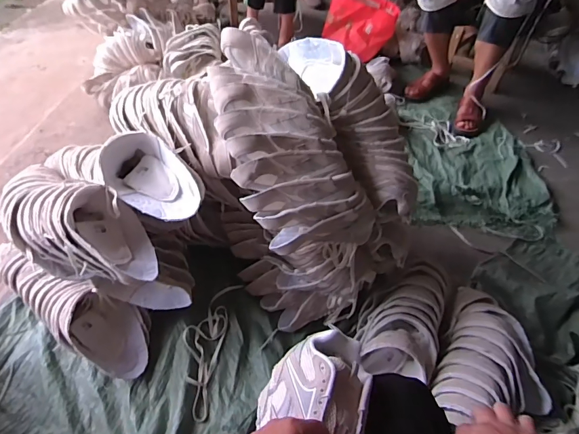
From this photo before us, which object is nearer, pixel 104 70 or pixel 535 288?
pixel 535 288

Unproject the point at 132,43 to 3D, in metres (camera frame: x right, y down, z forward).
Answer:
(-0.611, -0.674, 1.513)

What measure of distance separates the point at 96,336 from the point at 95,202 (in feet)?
1.109

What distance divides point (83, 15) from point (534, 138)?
2023mm

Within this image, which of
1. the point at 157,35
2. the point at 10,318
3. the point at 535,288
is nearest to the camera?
the point at 10,318

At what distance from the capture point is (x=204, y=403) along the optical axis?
2.915 ft

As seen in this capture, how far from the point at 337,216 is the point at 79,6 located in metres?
1.488

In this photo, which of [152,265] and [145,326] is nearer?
[152,265]

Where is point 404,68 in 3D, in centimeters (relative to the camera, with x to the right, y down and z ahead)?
(62.2, -80.1, 210.4)

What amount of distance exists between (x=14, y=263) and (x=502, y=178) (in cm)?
164.5

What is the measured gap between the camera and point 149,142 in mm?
830

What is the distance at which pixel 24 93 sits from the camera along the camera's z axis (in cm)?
181.3

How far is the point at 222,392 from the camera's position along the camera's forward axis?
2.982 feet

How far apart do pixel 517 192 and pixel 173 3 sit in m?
1.625

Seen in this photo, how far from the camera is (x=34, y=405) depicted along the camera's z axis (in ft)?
2.852

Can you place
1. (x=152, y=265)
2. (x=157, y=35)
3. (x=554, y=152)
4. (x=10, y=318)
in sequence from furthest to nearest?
1. (x=554, y=152)
2. (x=157, y=35)
3. (x=10, y=318)
4. (x=152, y=265)

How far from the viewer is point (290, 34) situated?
78.70 inches

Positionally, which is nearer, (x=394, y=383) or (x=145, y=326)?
(x=394, y=383)

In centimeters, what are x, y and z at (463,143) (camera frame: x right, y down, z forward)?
(73.3, -31.0, 164.0)

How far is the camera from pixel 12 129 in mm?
1598

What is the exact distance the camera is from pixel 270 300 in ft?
3.356

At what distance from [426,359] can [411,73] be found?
5.330 feet

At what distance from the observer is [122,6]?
1.544 m
